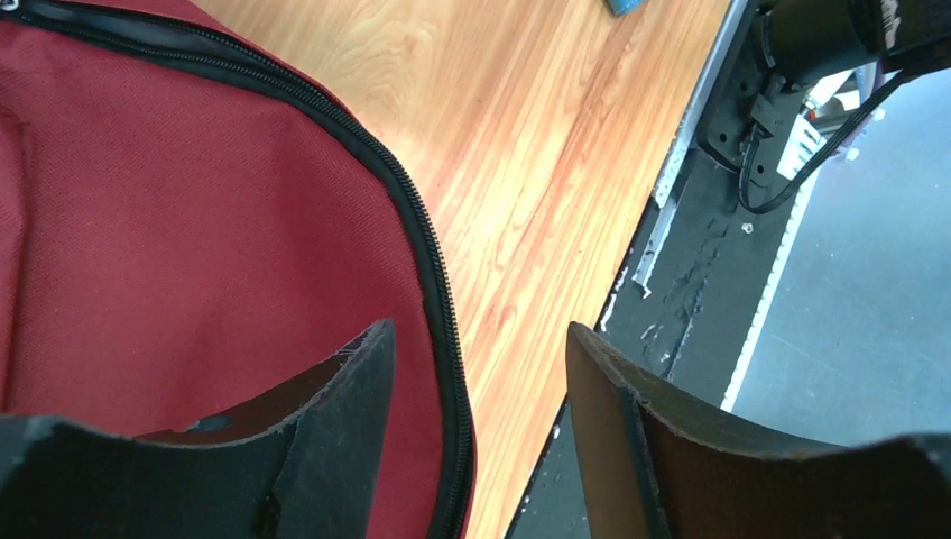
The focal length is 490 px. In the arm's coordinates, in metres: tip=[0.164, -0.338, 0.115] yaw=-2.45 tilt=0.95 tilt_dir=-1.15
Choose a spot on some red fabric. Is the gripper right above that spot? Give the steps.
Red fabric: pixel (206, 255)
Spot straight below the gripper: (465, 326)
Gap right in the picture ≈ -0.086 m
Gap up in the picture ≈ 0.023 m
Picture right, in the arm's axes = (cos(yaw), sin(yaw)) = (cos(-2.45), sin(-2.45)) = (-0.770, -0.638)
Picture up, in the arm's axes = (-sin(yaw), cos(yaw)) = (0.638, -0.770)
Move = gap right * picture right + gap up * picture up = -0.086 * (-0.770, -0.638) + 0.023 * (0.638, -0.770) = (0.081, 0.037) m
New position = tip + move = (0.164, -0.338) + (0.081, 0.037) = (0.245, -0.301) m
Length of the move = sqrt(0.081^2 + 0.037^2) = 0.089 m
Lined up (within 0.02 m)? 0.089 >= 0.02, so no
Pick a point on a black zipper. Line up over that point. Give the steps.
Black zipper: pixel (262, 70)
Spot straight below the gripper: (465, 326)
Gap right in the picture ≈ -0.066 m
Gap up in the picture ≈ 0.088 m
Picture right, in the arm's axes = (cos(yaw), sin(yaw)) = (cos(-2.45), sin(-2.45)) = (-0.770, -0.638)
Picture up, in the arm's axes = (-sin(yaw), cos(yaw)) = (0.638, -0.770)
Move = gap right * picture right + gap up * picture up = -0.066 * (-0.770, -0.638) + 0.088 * (0.638, -0.770) = (0.107, -0.026) m
New position = tip + move = (0.164, -0.338) + (0.107, -0.026) = (0.271, -0.364) m
Length of the move = sqrt(0.107^2 + (-0.026)^2) = 0.110 m
Lined up to begin with (within 0.02 m)? 0.110 >= 0.02, so no
